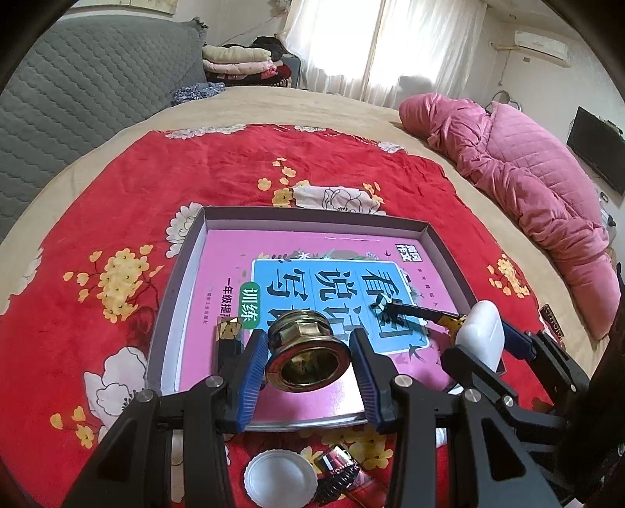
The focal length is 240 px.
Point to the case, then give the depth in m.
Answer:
(481,332), 0.107 m

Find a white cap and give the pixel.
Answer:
(279, 479)

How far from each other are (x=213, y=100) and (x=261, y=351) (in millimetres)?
1178

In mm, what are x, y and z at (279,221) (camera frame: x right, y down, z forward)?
(-37, -62, 281)

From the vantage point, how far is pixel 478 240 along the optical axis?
0.372 m

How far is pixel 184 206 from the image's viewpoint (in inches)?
10.99

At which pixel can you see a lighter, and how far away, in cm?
(340, 469), 13.0 cm

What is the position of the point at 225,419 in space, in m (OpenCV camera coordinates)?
(-0.027, 0.047, 0.063)

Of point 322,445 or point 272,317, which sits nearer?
point 322,445

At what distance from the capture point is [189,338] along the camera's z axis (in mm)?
179

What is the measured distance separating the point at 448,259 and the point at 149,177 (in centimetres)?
49.0

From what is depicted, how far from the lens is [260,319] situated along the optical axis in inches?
8.05

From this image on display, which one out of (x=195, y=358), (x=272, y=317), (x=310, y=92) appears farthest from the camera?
(x=310, y=92)

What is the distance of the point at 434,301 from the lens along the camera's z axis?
0.812 feet

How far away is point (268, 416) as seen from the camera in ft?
0.496

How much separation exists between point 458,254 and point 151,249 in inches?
16.97

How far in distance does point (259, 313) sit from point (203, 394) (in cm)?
14.0

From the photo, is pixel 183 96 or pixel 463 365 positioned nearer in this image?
pixel 463 365

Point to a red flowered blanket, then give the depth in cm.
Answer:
(117,235), 23.2 cm

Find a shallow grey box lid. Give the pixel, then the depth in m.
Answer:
[313,218], 0.285 m

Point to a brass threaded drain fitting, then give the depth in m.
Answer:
(308, 360), 0.125 m

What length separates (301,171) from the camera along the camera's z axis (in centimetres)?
38.2

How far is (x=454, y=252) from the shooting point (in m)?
0.329
